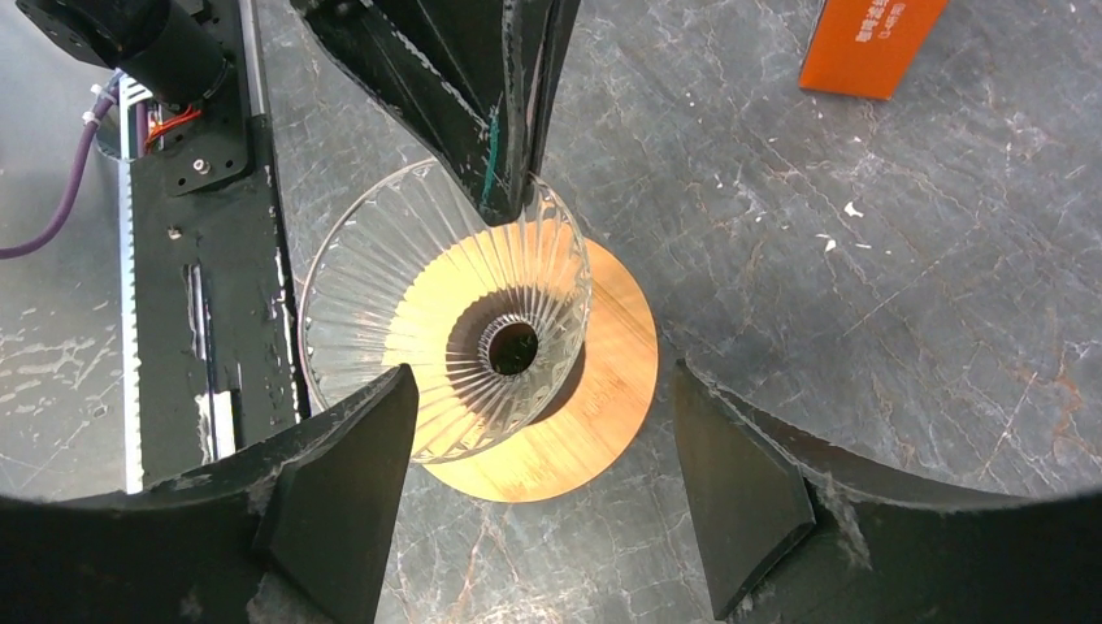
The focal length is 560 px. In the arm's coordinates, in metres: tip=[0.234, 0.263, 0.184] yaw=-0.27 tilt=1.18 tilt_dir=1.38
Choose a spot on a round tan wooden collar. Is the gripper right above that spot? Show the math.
Round tan wooden collar: at (564, 449)
Spot straight below the gripper: (581, 412)
Gap right in the picture ≈ -0.006 m
Gap up in the picture ≈ -0.014 m
Picture right, in the arm's axes = (cos(yaw), sin(yaw)) = (cos(-0.27), sin(-0.27)) = (0.964, -0.267)
Picture up, in the arm's axes = (-sin(yaw), cos(yaw)) = (0.267, 0.964)
Move = gap right * picture right + gap up * picture up = -0.006 * (0.964, -0.267) + (-0.014) * (0.267, 0.964) = (-0.010, -0.012) m
Target = tip + move = (0.234, 0.263) + (-0.010, -0.012) = (0.224, 0.251) m
Distance to move = sqrt((-0.010)^2 + (-0.012)^2) = 0.016 m
Lined up (within 0.02 m)? 0.016 < 0.02, so yes
